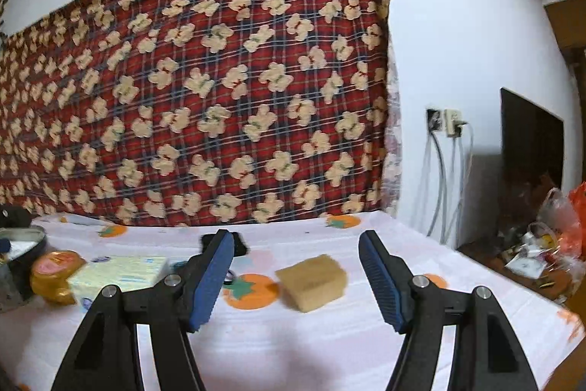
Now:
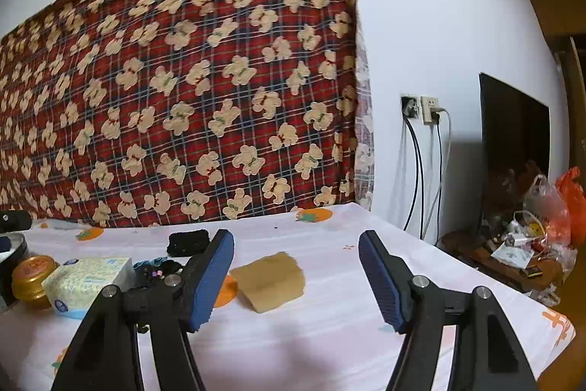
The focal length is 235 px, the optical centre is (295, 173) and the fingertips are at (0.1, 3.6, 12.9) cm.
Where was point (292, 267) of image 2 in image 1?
[335, 269]
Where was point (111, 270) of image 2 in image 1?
[149, 269]
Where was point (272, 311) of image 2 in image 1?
[314, 311]
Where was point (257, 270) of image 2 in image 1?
[301, 271]
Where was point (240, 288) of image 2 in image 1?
[285, 289]
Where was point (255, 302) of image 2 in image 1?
[300, 303]
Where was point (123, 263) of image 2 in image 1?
[161, 262]
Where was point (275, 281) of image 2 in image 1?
[318, 282]
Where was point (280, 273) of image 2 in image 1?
[323, 275]
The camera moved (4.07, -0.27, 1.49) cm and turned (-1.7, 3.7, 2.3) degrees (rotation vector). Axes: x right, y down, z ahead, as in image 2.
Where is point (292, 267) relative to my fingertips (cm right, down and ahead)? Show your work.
Match in image 1: (335, 269)
Lens distortion: too large to triangulate
Depth ≈ 26.3 cm
Right of the camera ≈ -0.3 cm
Down from the camera ≈ 11.2 cm
From the fingertips = (right, down, depth) − fingertips = (-0.3, 11.2, 26.3) − (0.1, 3.6, 12.9) = (-0.4, 7.6, 13.4) cm
Is that point where the fingertips would close? no
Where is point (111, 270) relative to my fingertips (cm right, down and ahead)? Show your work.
Match in image 1: (149, 269)
Lens distortion: too large to triangulate
Depth ≈ 20.4 cm
Right of the camera ≈ -22.7 cm
Down from the camera ≈ 12.0 cm
From the fingertips = (right, down, depth) − fingertips = (-22.7, 12.0, 20.4) − (0.1, 3.6, 12.9) = (-22.8, 8.4, 7.5) cm
Is that point where the fingertips would close? no
